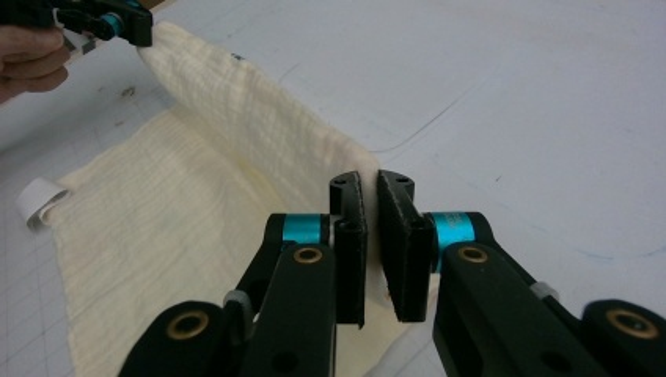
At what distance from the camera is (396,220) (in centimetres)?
8.6

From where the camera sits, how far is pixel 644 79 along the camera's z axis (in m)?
0.202

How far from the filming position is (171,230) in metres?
0.231

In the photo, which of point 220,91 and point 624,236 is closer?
point 624,236

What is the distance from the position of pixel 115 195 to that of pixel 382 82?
0.229m

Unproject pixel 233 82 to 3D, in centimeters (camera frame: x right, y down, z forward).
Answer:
(-6.2, -6.6, 21.2)

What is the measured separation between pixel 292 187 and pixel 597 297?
5.74 inches

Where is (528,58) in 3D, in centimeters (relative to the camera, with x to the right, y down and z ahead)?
(13.7, -9.1, 23.8)

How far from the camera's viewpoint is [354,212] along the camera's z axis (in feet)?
0.277

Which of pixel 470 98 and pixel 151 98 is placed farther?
pixel 151 98

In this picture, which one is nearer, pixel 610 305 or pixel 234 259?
pixel 610 305

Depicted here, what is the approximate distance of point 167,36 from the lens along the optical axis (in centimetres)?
25.8

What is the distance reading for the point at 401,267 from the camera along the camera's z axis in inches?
3.16

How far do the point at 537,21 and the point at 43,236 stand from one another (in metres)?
0.418

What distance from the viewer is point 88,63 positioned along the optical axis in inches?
17.76

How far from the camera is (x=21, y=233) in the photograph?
274 millimetres

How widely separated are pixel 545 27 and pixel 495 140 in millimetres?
120

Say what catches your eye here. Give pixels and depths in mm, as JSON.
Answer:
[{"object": "cloth", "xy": [236, 101], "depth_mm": 210}]
